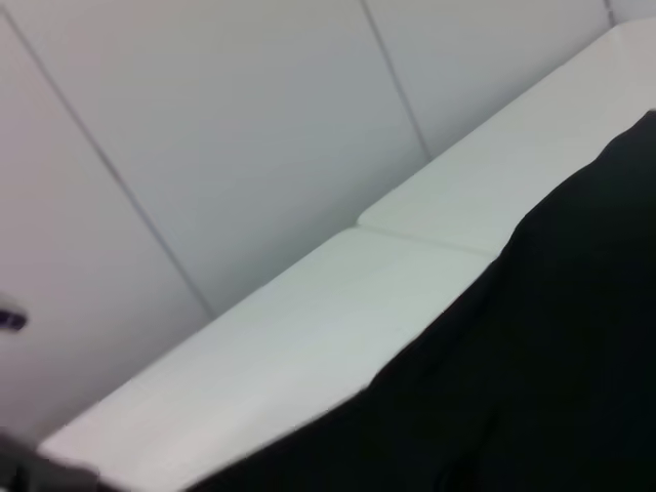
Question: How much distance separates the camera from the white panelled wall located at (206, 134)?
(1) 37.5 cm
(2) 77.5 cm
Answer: 2

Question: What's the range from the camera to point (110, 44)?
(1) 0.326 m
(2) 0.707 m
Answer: 2

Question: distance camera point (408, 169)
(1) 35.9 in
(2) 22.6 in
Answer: 1

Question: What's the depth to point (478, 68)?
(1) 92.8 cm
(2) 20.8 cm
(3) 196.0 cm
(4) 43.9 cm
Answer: 1

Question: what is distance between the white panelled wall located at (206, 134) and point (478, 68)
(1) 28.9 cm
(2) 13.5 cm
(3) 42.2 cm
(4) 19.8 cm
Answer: 3

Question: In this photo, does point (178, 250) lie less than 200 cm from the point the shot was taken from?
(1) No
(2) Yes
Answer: 2

